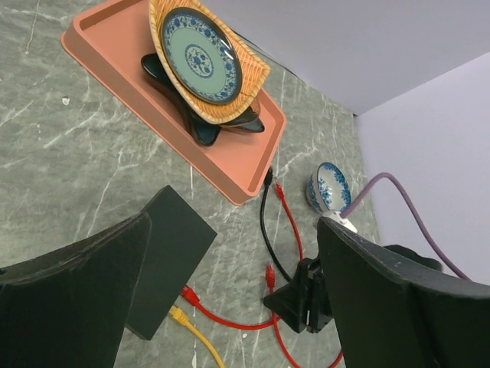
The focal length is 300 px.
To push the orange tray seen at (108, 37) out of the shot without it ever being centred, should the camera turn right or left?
right
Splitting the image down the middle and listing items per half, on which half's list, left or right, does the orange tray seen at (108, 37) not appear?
right
